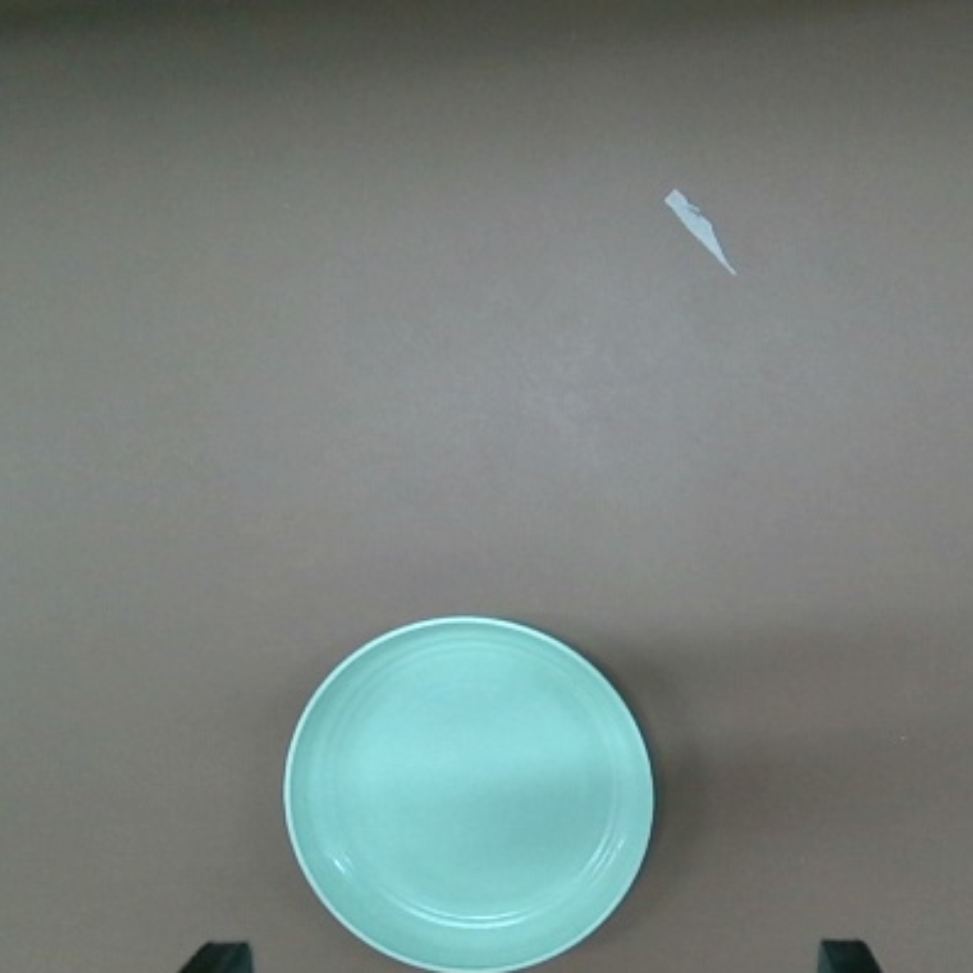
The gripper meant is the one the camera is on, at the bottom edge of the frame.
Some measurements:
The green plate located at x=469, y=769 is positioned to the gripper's left.
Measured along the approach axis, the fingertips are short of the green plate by 14.2 in.
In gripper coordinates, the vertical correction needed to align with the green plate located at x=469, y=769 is 2.4 in down.
